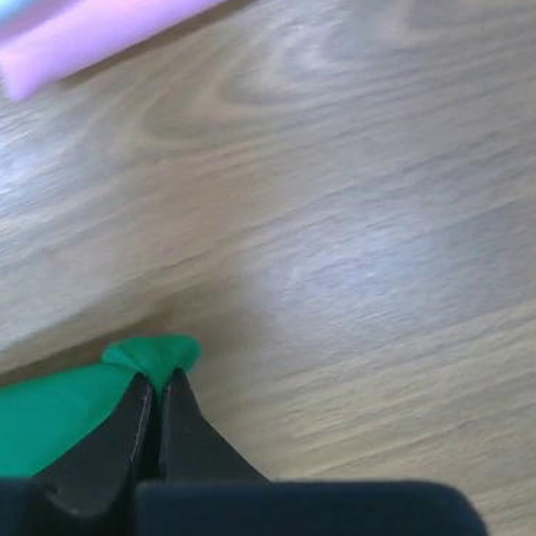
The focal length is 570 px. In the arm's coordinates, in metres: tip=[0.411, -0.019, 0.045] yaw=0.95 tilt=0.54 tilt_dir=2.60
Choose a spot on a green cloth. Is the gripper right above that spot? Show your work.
Green cloth: at (9, 432)
Spot straight below the gripper: (167, 349)
Offset right in the image ≈ -0.049 m
Offset up in the image ≈ -0.025 m
Image right, in the arm's axes = (cos(yaw), sin(yaw)) = (cos(0.95), sin(0.95)) = (0.582, 0.813)
Image up, in the arm's axes = (-sin(yaw), cos(yaw)) = (-0.813, 0.582)
Move = offset right * image right + offset up * image up = -0.049 * (0.582, 0.813) + (-0.025) * (-0.813, 0.582) = (-0.008, -0.054) m
New position = tip + move = (0.411, -0.019) + (-0.008, -0.054) = (0.403, -0.073) m
Length of the move = sqrt((-0.008)^2 + (-0.054)^2) = 0.055 m
Lined up (within 0.02 m)? 0.055 >= 0.02, so no
